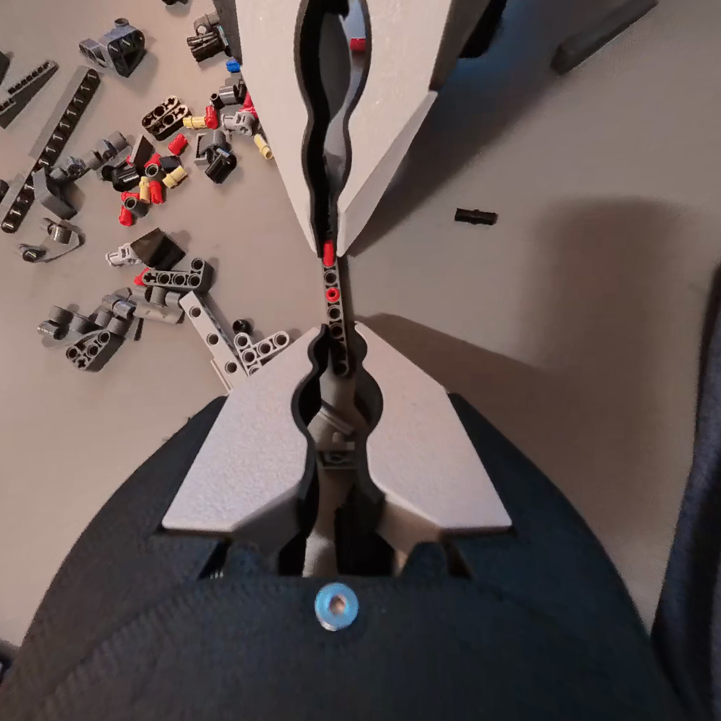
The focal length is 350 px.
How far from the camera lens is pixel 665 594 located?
0.422ft

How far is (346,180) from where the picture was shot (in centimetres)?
12.4

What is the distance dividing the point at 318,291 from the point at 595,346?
11.5cm

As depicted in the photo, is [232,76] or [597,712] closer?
[597,712]

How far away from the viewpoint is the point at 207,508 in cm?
6.4

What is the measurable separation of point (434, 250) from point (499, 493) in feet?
0.370

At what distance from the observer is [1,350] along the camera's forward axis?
0.172 metres

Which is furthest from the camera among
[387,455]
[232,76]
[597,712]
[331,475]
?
[232,76]

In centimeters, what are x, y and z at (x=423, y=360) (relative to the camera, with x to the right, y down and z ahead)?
(2.6, 0.0, 14.8)

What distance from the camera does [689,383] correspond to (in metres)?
0.136

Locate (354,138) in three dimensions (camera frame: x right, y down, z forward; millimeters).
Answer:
(-2, -71, 113)

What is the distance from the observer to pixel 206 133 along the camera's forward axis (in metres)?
0.172

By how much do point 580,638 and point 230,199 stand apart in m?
0.195

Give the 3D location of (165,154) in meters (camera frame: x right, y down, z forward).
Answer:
(-0.104, -0.109, 0.180)

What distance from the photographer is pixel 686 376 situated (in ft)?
0.449

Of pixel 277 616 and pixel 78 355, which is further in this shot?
pixel 78 355

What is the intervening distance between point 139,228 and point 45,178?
0.056 m

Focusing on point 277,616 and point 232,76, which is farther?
point 232,76

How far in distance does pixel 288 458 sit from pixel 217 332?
0.096 m

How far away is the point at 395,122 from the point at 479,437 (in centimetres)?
9.6

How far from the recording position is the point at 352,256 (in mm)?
159

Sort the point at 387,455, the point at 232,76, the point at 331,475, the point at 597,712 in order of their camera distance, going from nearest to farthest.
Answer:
the point at 597,712
the point at 387,455
the point at 331,475
the point at 232,76

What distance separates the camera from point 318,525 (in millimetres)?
142
